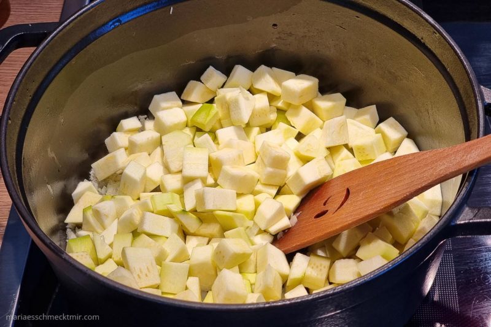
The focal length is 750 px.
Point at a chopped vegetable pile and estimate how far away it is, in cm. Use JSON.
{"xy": [237, 191], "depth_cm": 44.6}
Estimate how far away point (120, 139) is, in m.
0.483
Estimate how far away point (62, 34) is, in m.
0.425
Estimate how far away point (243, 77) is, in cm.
49.3
